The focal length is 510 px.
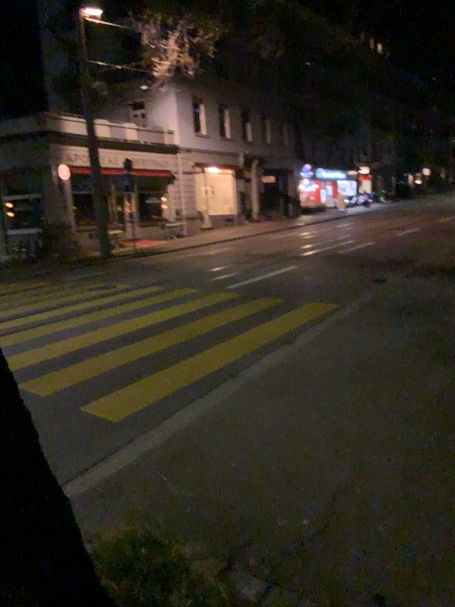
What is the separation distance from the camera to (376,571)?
6.91ft

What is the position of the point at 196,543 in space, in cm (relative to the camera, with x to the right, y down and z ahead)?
(-14, 113, 233)

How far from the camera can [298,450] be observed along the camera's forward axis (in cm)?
338

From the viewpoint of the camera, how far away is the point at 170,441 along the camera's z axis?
3764mm

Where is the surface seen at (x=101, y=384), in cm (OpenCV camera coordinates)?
(-122, 86, 498)

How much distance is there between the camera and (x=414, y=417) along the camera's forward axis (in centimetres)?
370

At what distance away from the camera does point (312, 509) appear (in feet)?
8.54

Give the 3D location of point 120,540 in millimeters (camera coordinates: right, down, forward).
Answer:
(-445, 1026, 2135)

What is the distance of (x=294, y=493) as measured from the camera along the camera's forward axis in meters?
2.82

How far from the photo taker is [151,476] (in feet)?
10.1

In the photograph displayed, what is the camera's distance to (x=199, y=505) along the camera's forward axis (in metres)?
2.71

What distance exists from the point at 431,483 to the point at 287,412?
1439 millimetres

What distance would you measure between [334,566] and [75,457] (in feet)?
7.22

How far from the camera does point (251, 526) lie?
248 cm

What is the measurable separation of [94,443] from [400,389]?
2554mm
